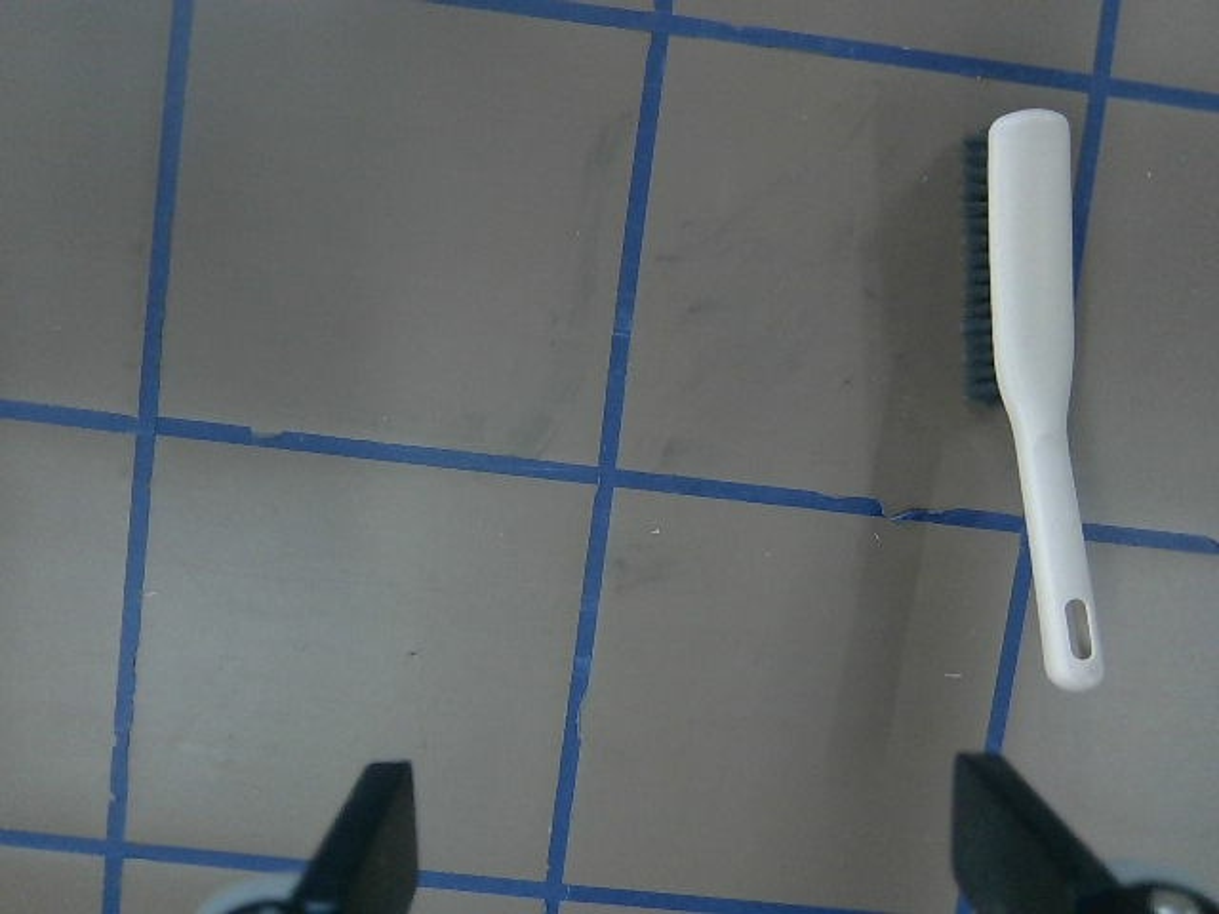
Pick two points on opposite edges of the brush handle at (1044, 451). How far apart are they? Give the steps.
Actual size ≈ 27.2 cm
Opposite edges: (1023, 111), (1059, 687)
Size in pixels = sqrt((1059 - 1023)^2 + (687 - 111)^2) = 577 px
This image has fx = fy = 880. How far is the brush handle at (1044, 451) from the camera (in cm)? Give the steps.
Depth = focal length * actual size / size in pixels = 880 * 27.2 / 577 = 41.5 cm
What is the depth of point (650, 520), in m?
0.482
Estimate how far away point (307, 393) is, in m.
0.468
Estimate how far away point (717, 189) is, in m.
0.465
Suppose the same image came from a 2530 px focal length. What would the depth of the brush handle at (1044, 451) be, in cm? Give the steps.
Depth = focal length * actual size / size in pixels = 2530 * 27.2 / 577 = 119.3 cm
